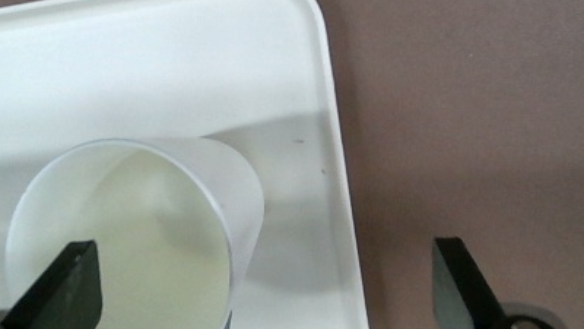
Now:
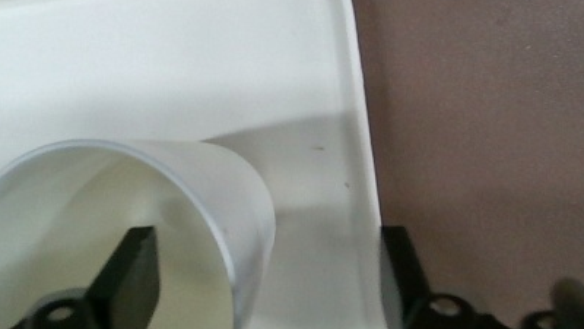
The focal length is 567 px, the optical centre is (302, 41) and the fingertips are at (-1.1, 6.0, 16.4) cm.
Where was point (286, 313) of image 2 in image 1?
[274, 278]
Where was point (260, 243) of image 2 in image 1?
[252, 220]
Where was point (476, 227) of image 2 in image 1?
[432, 203]
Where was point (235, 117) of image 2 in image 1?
[229, 116]
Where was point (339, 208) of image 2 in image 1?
[317, 190]
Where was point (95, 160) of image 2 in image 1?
[117, 154]
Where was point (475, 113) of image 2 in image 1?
[428, 110]
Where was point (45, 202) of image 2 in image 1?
[78, 190]
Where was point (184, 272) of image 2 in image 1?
[189, 245]
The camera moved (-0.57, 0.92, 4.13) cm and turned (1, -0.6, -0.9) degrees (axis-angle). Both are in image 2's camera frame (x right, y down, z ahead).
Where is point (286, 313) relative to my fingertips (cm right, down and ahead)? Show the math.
Match in image 1: (274, 278)
Lens distortion: small
With the camera's turn undone = (274, 278) rotated by (-1, 0.6, 0.9) degrees = (276, 289)
Shift in y = 289 - 313 = -24 px
Pixels from centre = 289 - 41 = 248 px
Depth = (focal length * move down - pixels from centre * move ahead) / shift = (567 * 0.92 - 248 * 4.13) / (-24) = (521.64 - 1024.24) / (-24) = -502.6 / (-24) = 20.9 cm
Right of the camera = (x - centre x) * depth / focal length = (286 - 302) * 20.9 / 567 = -0.6 cm
Down from the camera = (y - centre y) * depth / focal length = (313 - 41) * 20.9 / 567 = 10.0 cm
From the fingertips = (right, down, depth) - fingertips = (-0.6, 10.0, 20.9) - (-1.1, 6.0, 16.4) = (0.5, 4.0, 4.5) cm
If I closed now, would that point be between the fingertips? no
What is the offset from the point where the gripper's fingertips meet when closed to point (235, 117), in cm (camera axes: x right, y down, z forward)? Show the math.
Match in image 1: (229, 116)
Lens distortion: small
With the camera's turn undone = (229, 116) rotated by (-1, 0.6, 0.9) degrees = (234, 125)
Shift in y = 125 - 117 = 8 px, too small to triangulate
Estimated depth: about 21.3 cm
Right of the camera = (x - centre x) * depth / focal length = (235 - 302) * 21.3 / 567 = -2.5 cm
Down from the camera = (y - centre y) * depth / focal length = (117 - 41) * 21.3 / 567 = 2.9 cm
From the fingertips = (right, down, depth) - fingertips = (-2.5, 2.9, 21.3) - (-1.1, 6.0, 16.4) = (-1.4, -3.1, 4.9) cm
If I closed now, would that point be between the fingertips? no
